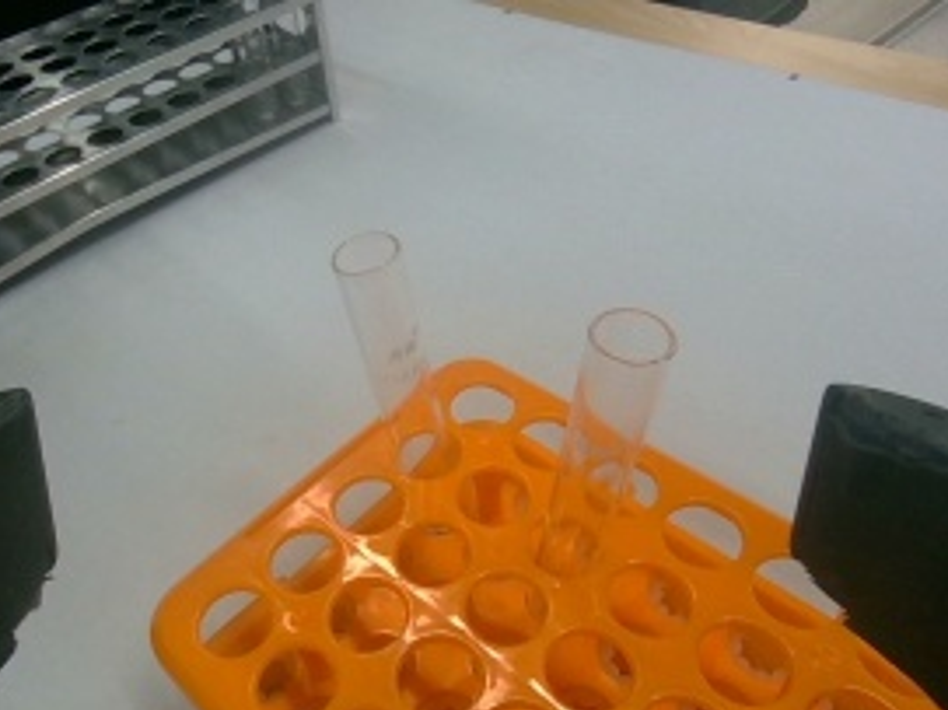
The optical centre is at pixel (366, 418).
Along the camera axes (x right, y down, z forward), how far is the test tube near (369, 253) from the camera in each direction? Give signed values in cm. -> [0.1, -3.5, 15.9]
